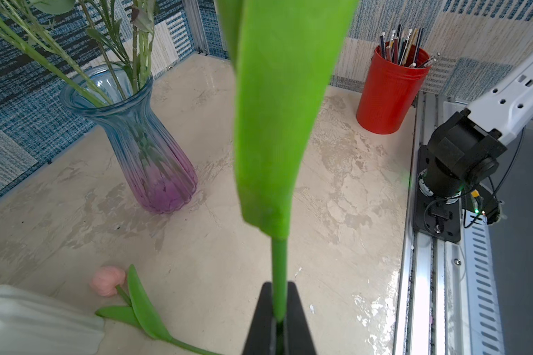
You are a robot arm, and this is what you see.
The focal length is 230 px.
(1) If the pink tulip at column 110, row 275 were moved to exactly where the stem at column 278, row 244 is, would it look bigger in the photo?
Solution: Yes
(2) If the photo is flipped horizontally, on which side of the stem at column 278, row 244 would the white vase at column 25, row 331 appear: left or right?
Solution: Right
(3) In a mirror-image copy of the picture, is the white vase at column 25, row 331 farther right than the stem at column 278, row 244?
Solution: Yes
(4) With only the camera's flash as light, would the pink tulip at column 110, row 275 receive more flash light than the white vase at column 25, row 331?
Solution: No
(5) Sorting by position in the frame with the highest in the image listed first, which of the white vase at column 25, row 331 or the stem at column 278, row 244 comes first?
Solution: The stem
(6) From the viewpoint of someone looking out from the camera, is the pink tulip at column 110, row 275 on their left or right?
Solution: Left
